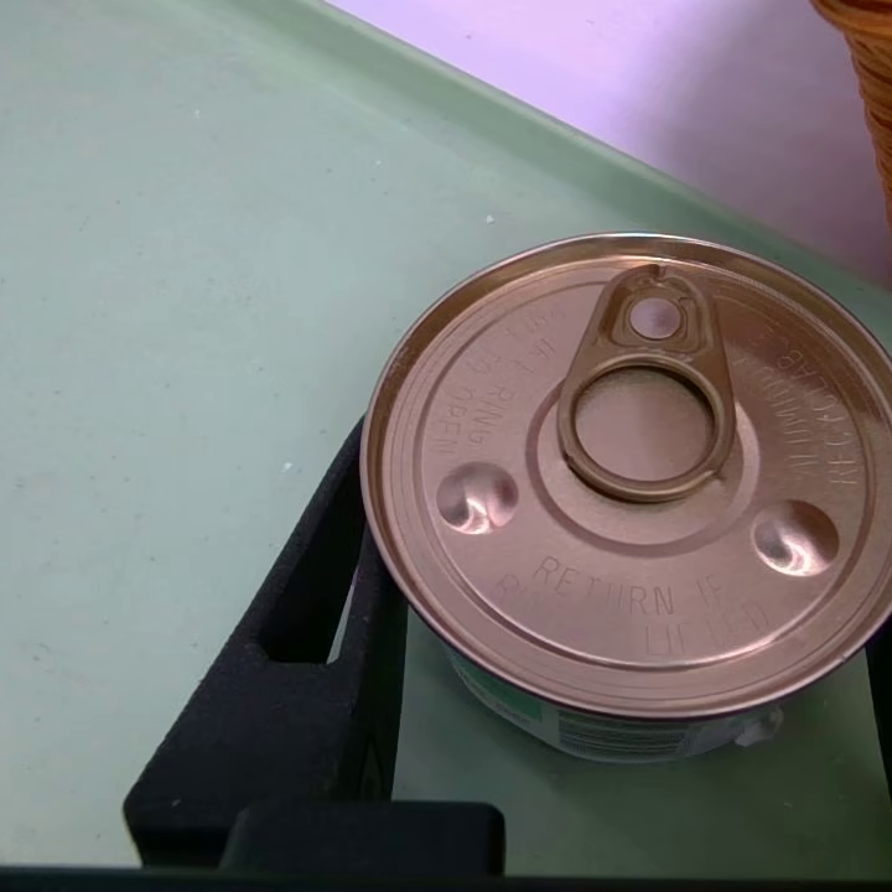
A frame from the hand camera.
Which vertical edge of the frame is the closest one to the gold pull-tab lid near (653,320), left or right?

right

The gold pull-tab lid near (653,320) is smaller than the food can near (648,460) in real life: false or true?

true

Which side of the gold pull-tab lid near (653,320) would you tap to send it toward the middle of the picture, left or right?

right

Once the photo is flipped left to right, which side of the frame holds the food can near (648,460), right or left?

left

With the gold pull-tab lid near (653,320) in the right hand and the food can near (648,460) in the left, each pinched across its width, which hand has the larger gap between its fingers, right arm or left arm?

left arm

